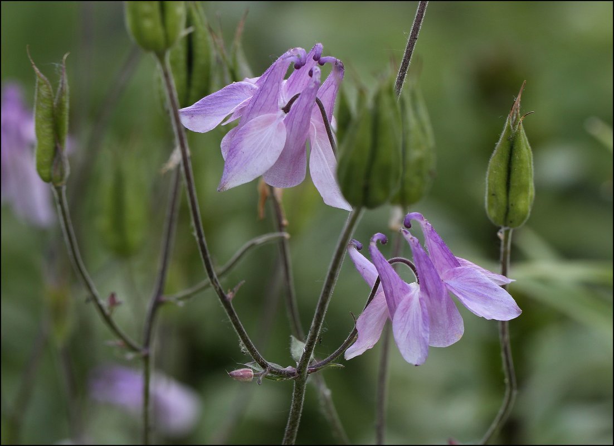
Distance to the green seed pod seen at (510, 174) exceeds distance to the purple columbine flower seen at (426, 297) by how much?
The difference in camera distance, the green seed pod seen at (510, 174) minus the purple columbine flower seen at (426, 297), is 33 millimeters.

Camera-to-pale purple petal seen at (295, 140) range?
Seen from the camera, the pale purple petal seen at (295, 140) lies at a depth of 216 millimeters.

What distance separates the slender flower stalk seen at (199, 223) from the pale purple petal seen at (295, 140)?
In the real scene, the slender flower stalk seen at (199, 223) and the pale purple petal seen at (295, 140) are separated by 26 millimeters, point to point.

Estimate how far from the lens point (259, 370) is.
Along the camera's viewing axis, point (259, 370) is 217 millimeters out.

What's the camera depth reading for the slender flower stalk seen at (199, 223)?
The distance from the camera to the slender flower stalk seen at (199, 223) is 222 millimeters.

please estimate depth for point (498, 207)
The camera is separated from point (498, 207) by 247 millimeters.

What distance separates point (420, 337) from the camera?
The camera sees point (420, 337) at a depth of 205 millimeters.

